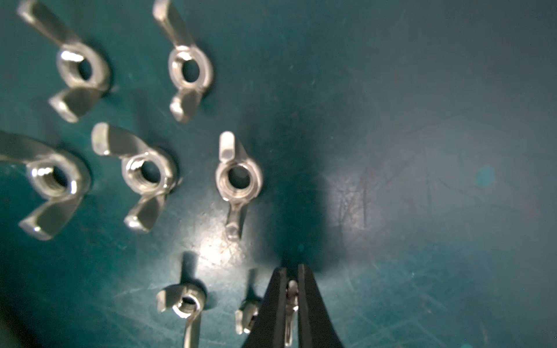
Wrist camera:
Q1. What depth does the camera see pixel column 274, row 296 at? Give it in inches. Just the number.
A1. 3

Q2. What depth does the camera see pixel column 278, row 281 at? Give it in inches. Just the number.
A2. 3

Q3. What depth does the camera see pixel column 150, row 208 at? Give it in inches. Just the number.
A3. 3

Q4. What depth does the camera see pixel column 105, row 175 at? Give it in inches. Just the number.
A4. 4

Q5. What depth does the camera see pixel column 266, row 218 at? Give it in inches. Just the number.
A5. 4

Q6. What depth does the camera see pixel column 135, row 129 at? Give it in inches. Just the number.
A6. 3

